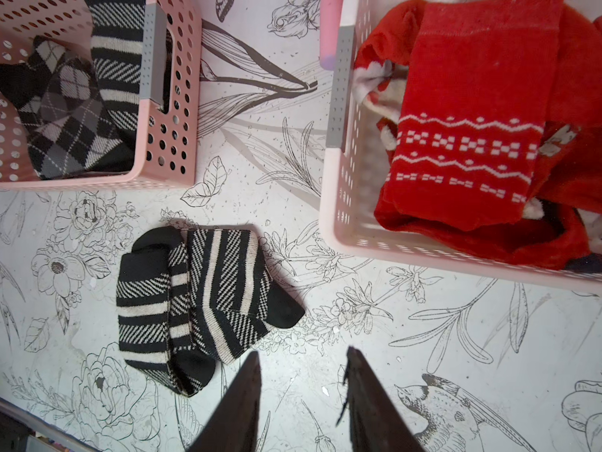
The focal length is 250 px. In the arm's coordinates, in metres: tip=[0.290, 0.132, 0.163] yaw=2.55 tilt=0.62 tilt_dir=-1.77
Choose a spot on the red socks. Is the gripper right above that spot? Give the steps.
Red socks: pixel (477, 116)
Going straight down, the gripper lands at: (346, 294)
Gap right in the image ≈ 0.088 m
Gap up in the image ≈ 0.116 m
Image right, in the arm's axes = (cos(yaw), sin(yaw)) = (cos(2.55), sin(2.55)) = (-0.830, 0.558)
Image up, in the arm's axes = (-sin(yaw), cos(yaw)) = (-0.558, -0.830)
Move = gap right * image right + gap up * image up = 0.088 * (-0.830, 0.558) + 0.116 * (-0.558, -0.830) = (-0.138, -0.047) m
Target = tip + move = (0.290, 0.132) + (-0.138, -0.047) = (0.152, 0.085) m
Length of the move = sqrt((-0.138)^2 + (-0.047)^2) = 0.146 m
Lined up (within 0.02 m)? 0.146 >= 0.02, so no
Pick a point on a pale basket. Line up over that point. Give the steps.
Pale basket: pixel (339, 219)
Going straight down, the gripper lands at: (346, 294)
Gap right in the image ≈ 0.003 m
Gap up in the image ≈ 0.061 m
Image right, in the arm's axes = (cos(yaw), sin(yaw)) = (cos(2.55), sin(2.55)) = (-0.830, 0.558)
Image up, in the arm's axes = (-sin(yaw), cos(yaw)) = (-0.558, -0.830)
Move = gap right * image right + gap up * image up = 0.003 * (-0.830, 0.558) + 0.061 * (-0.558, -0.830) = (-0.037, -0.049) m
Target = tip + move = (0.290, 0.132) + (-0.037, -0.049) = (0.253, 0.083) m
Length of the move = sqrt((-0.037)^2 + (-0.049)^2) = 0.061 m
Lined up already (within 0.02 m)? 0.061 >= 0.02, so no
